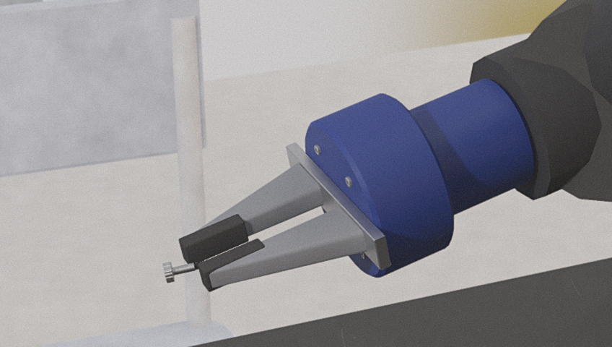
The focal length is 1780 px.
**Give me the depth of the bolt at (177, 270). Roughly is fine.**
3 ft

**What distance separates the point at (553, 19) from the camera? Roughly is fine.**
3 ft

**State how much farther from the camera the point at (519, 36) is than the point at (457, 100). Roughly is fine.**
15 ft

